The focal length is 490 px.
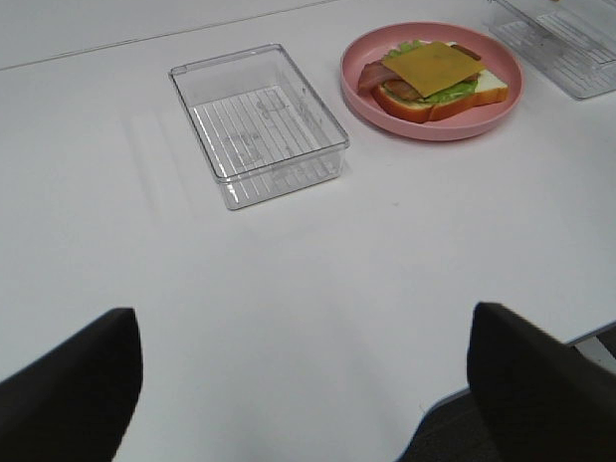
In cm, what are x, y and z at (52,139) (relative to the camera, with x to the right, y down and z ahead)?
(-27.9, -9.9, 53.4)

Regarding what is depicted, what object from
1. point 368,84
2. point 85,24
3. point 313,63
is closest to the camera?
point 368,84

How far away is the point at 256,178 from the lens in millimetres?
459

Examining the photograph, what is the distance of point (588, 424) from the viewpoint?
7.7 cm

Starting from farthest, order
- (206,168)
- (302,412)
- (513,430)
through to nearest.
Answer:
(206,168), (302,412), (513,430)

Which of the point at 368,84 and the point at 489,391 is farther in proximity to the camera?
the point at 368,84

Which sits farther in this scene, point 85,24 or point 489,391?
point 85,24

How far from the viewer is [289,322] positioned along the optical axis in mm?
399

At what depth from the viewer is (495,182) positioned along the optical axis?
0.497 metres

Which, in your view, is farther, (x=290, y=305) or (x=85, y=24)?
(x=85, y=24)

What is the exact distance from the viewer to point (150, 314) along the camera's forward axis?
1.324 feet

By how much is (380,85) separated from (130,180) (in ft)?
0.960

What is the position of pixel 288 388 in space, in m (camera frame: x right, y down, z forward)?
(-0.015, 0.115, 0.366)

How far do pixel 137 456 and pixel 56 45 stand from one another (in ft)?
1.816

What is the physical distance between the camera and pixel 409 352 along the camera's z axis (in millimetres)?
384

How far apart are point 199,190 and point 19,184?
18.1 cm

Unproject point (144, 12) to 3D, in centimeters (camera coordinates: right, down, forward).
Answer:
(-23.7, -31.8, 70.5)

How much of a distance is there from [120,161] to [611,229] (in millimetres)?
484

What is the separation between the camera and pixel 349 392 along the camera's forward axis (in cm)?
36.4

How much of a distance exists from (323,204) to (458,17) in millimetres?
410

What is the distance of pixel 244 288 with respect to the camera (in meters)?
0.419

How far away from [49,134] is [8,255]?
0.163 metres

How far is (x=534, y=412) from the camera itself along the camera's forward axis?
0.308ft
